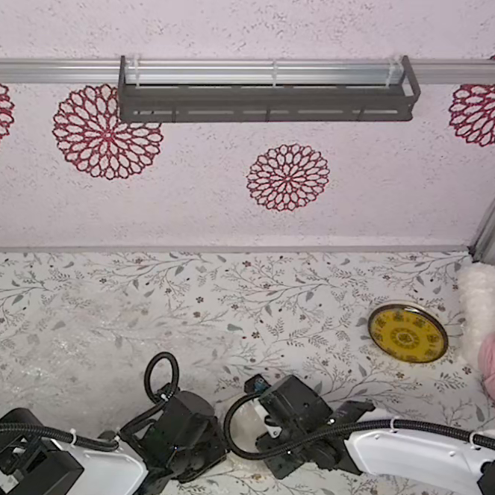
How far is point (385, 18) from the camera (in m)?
0.897
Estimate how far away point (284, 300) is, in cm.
115.7
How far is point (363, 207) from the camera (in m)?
1.205
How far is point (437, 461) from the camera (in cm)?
54.0
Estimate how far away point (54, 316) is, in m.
1.122
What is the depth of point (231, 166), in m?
1.125
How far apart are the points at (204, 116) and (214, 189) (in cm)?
27.1
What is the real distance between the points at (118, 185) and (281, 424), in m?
0.641
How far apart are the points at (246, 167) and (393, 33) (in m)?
0.353
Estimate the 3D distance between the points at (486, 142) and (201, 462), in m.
0.824
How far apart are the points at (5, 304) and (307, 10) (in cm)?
78.3
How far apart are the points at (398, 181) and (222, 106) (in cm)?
45.8
